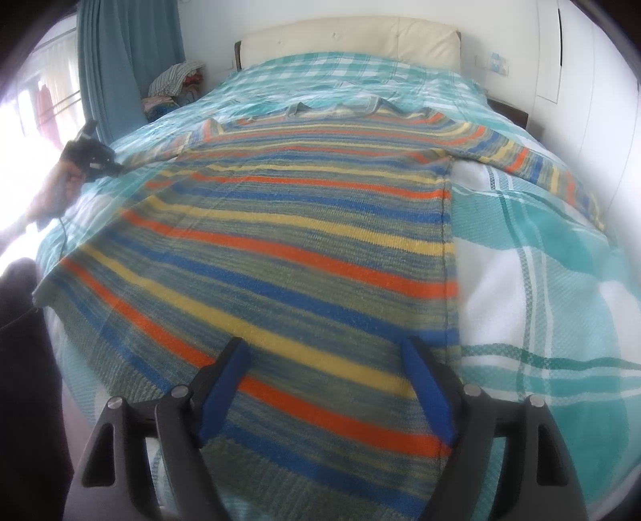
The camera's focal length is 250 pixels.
Find the distance between the point at [350, 391] and the camera. [cm]
9.6
The point at [164, 280] and the point at [535, 280]: which of them is farther from the lens?
point at [164, 280]
Checking: how far is the point at [319, 424] from my camera right now, in cm?
8.8
